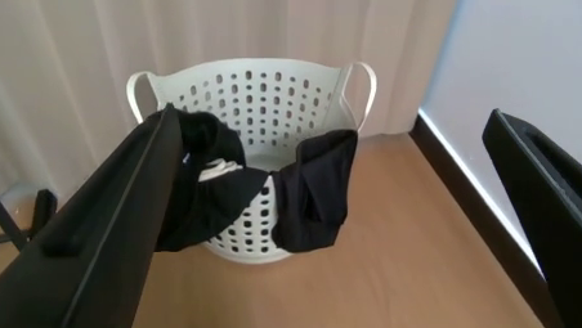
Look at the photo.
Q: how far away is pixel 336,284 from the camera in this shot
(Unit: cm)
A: 94.2 cm
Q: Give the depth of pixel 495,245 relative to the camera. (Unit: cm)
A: 101.2 cm
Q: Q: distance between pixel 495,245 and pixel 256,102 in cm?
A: 68.0 cm
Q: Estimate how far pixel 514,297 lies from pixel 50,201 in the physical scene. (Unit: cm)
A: 111.6 cm
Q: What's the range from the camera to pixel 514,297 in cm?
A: 94.3 cm
